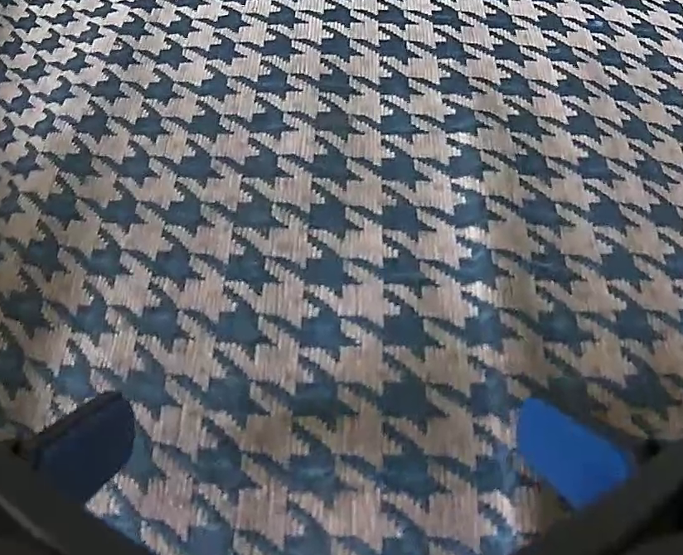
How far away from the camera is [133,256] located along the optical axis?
13.5 centimetres

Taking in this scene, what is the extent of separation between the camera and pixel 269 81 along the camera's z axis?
160 mm

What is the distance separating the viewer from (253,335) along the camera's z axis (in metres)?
0.127

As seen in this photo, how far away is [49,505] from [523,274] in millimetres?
104

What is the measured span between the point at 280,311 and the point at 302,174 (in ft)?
0.117

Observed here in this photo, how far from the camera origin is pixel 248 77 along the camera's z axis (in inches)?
6.34

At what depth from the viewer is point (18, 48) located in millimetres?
172

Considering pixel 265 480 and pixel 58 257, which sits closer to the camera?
pixel 265 480

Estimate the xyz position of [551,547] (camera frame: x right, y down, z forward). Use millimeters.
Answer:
(25, 32, 65)

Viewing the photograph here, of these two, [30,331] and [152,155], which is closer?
[30,331]

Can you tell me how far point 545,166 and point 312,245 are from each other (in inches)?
2.41

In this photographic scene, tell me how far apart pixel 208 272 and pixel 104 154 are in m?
0.047

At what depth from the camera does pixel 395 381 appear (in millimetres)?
122

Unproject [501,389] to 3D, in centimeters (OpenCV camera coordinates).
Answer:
(3.2, 2.3, 12.0)

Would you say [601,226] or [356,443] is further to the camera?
[601,226]

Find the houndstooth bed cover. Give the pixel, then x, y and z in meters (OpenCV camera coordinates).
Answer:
(363, 147), at (0.005, -0.032, 0.149)

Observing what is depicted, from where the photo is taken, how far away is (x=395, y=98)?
15.7 cm

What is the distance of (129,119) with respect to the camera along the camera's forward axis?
0.155m
